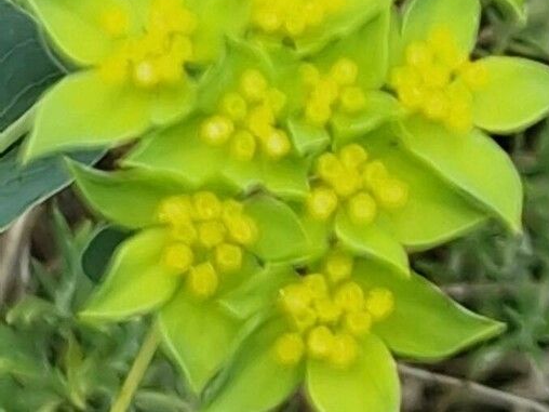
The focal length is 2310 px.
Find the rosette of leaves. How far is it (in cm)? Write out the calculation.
Position in the image: (185, 260)
Opposite edges: (70, 167), (250, 311)
Size in the image = √((250 - 70)² + (311 - 167)²) = 231 px
True size ≈ 1.1 cm
Depth = focal length × true size / size in the image = 2310 × 1.1 / 231 = 11.0 cm
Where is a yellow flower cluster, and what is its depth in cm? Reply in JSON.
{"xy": [330, 315], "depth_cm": 11.0}
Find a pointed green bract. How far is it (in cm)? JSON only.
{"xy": [425, 317], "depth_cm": 11.1}
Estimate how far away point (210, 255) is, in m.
0.11
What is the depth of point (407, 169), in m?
0.11
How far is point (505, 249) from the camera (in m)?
0.13
